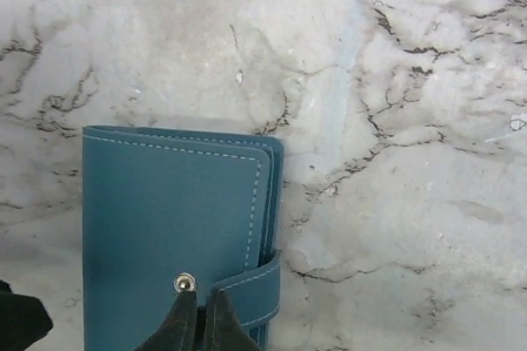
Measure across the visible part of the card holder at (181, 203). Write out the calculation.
Actual size: about 7.6 cm
Opposite edges: (84, 250), (275, 250)
Apparent size = 275 - 84 = 191 px
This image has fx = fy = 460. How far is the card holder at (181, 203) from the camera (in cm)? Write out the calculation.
Depth = focal length * actual size / apparent size = 460 * 7.6 / 191 = 18.3 cm
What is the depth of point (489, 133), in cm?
15.9
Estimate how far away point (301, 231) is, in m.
0.182
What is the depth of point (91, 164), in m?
0.175
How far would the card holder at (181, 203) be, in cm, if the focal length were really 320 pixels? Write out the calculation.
Depth = focal length * actual size / apparent size = 320 * 7.6 / 191 = 12.7 cm
